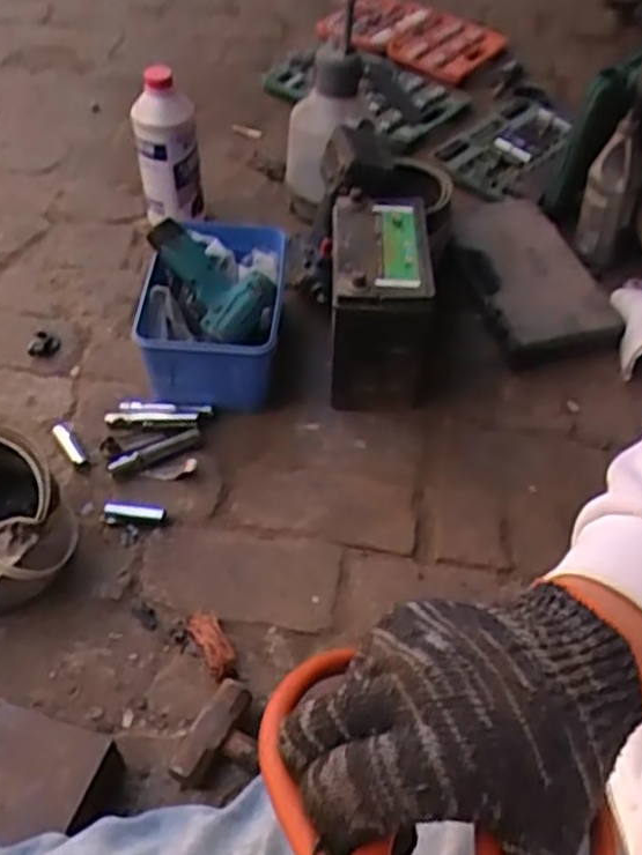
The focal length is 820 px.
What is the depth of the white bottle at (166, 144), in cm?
108.9
